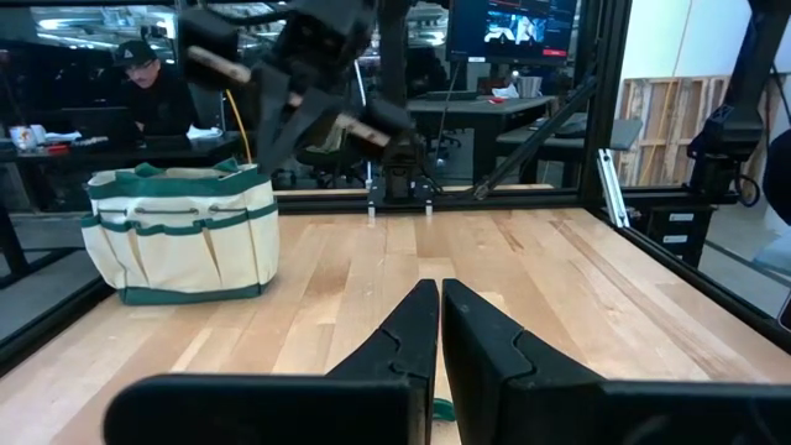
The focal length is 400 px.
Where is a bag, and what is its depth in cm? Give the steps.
Location: (182, 235)
Opposite edges: (85, 238), (277, 227)
Size in the image = sqrt((277 - 85)^2 + (238 - 227)^2) = 192 px
Physical size: about 20.3 cm
Distance = focal length * physical size / size in the image = 400 * 20.3 / 192 = 42.3 cm
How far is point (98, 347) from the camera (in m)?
0.388
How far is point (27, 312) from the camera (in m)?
2.034
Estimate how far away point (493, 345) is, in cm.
6.8
